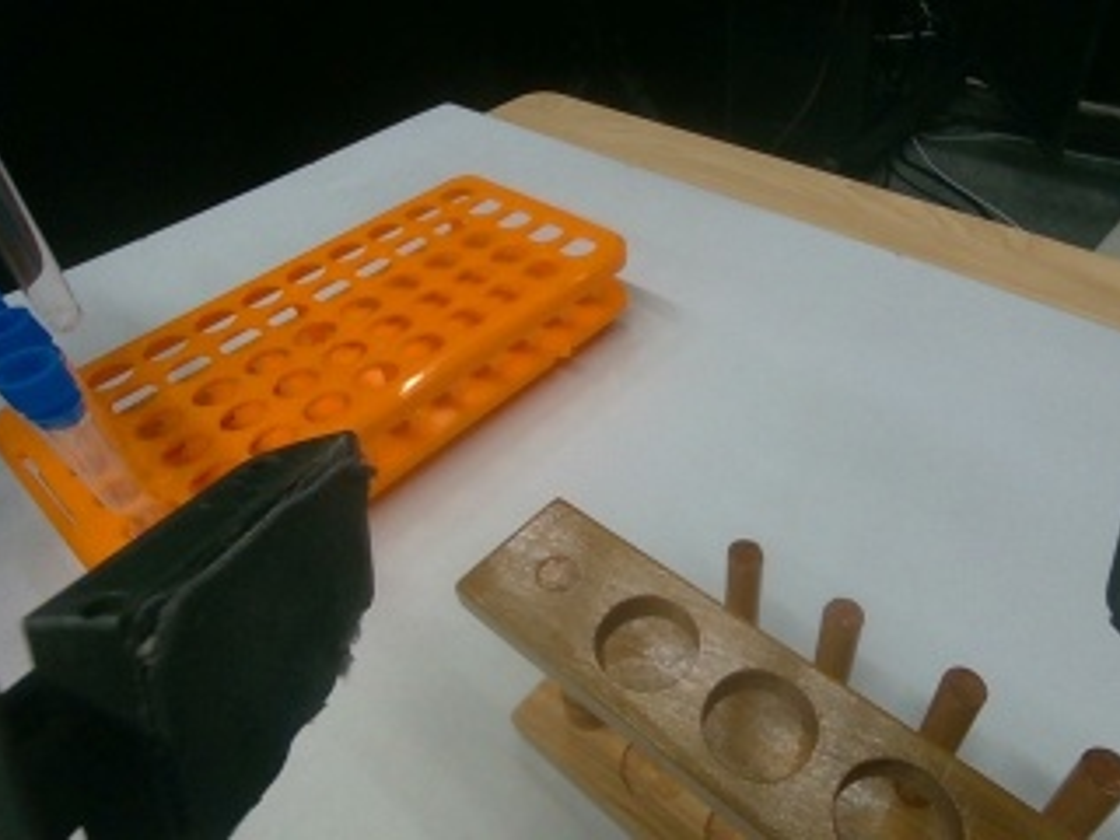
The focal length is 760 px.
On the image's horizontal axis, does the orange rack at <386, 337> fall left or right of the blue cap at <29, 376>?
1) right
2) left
1) right
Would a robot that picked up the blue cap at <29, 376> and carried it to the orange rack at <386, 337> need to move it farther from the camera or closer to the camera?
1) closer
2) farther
2) farther
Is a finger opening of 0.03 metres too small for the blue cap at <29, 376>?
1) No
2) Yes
1) No
